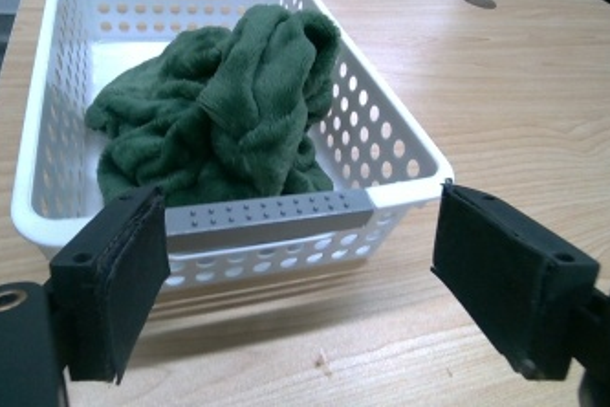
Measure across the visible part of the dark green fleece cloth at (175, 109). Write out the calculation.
True size ≈ 14.8 cm
Edge pixels: (85, 119), (331, 94)
Size in the image = √((331 − 85)² + (119 − 94)²) = 247 px
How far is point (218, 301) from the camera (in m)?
0.20
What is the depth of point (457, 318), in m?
0.21
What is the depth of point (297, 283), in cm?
21.3
